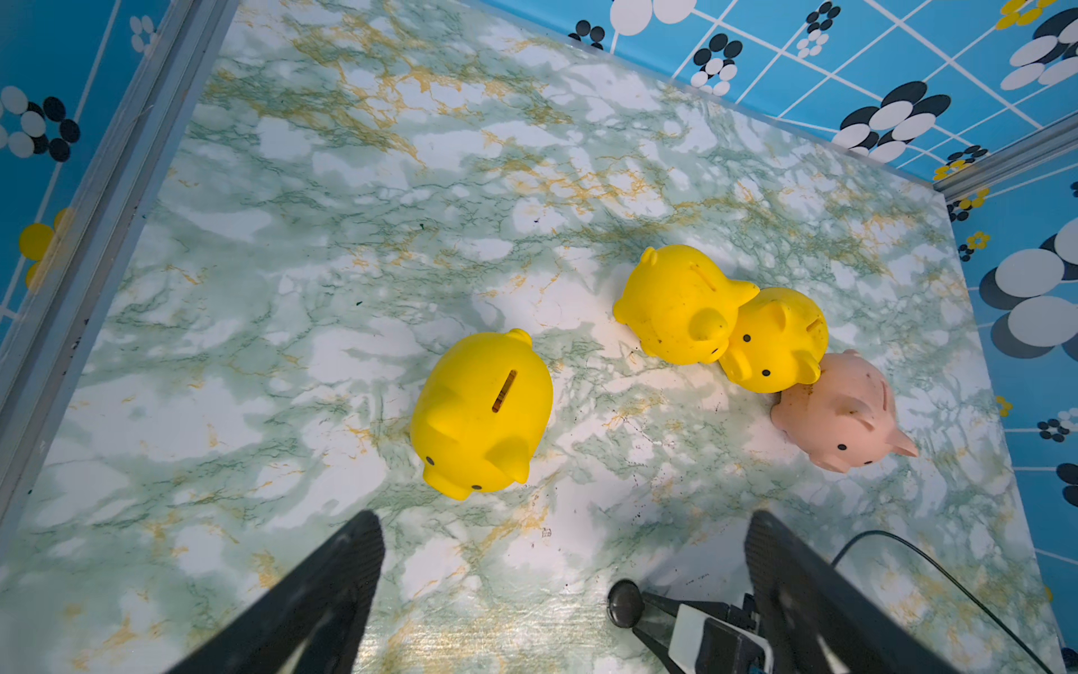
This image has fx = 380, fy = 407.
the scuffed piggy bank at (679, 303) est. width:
0.101 m
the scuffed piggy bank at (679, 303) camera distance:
0.339 m
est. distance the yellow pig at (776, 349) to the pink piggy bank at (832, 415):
0.091 m
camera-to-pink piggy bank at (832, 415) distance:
0.380 m
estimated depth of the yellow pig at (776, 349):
0.366 m
